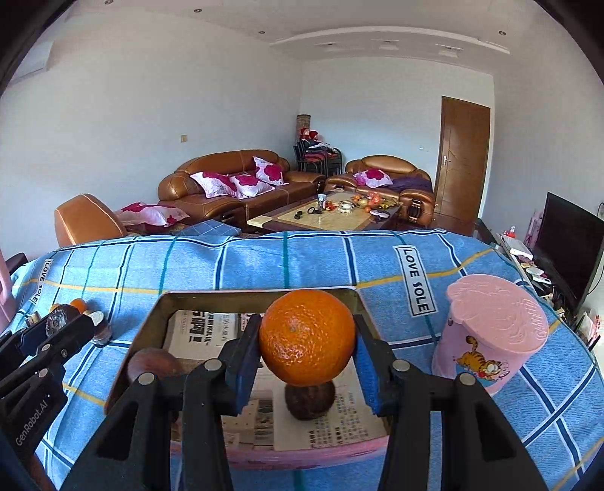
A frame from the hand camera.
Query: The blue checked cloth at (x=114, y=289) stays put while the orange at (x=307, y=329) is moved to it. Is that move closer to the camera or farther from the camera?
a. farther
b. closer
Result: a
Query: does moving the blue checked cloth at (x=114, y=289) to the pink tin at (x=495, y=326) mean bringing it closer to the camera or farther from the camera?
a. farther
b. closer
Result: b
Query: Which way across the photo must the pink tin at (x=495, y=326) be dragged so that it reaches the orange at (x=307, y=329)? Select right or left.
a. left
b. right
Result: a
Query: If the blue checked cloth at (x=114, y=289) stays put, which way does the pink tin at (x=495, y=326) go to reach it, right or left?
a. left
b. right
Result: a
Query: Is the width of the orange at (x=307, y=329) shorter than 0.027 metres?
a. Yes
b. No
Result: b
